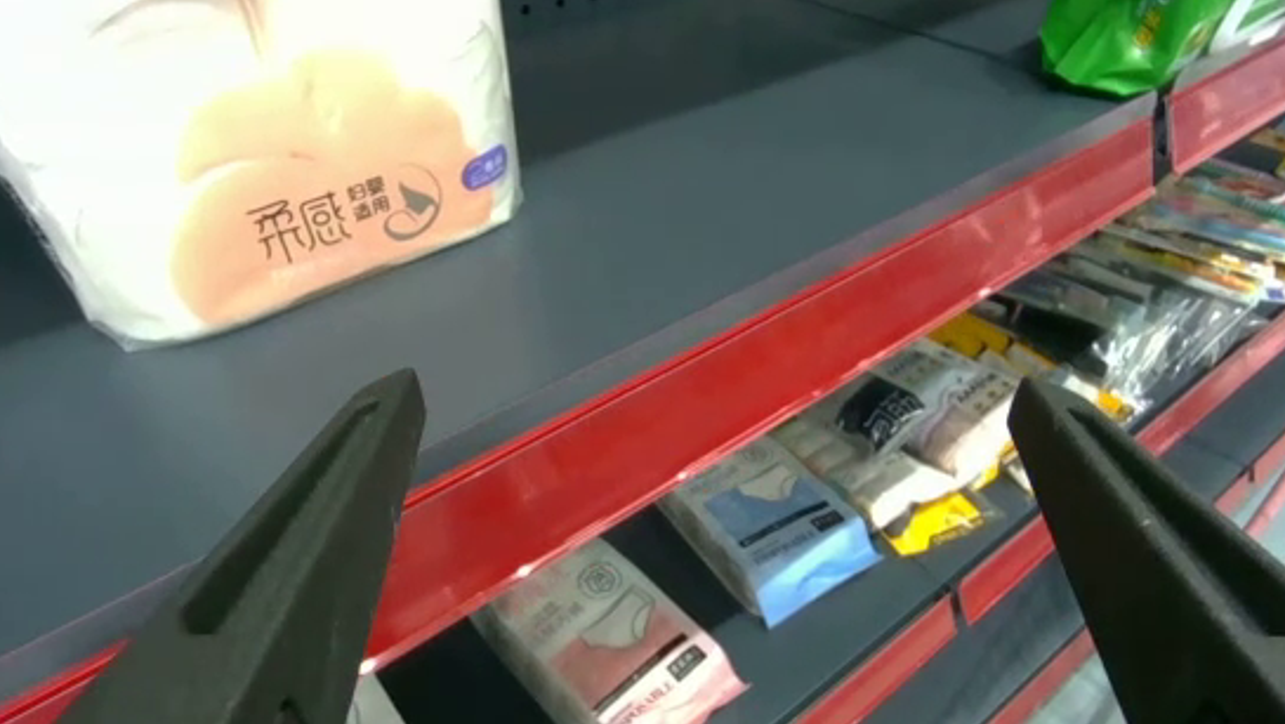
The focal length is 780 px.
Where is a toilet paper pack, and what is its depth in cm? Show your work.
Position in the image: (621, 666)
Edge pixels: (545, 707), (669, 601)
Span in the image = sqrt((669 - 545)^2 + (707 - 601)^2) = 163 px
Actual span ≈ 12.3 cm
Distance from the camera = focal length * actual span / span in the image = 780 * 12.3 / 163 = 58.9 cm
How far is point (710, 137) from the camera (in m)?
0.367
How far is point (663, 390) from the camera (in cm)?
25.5
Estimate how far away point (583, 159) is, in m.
0.354
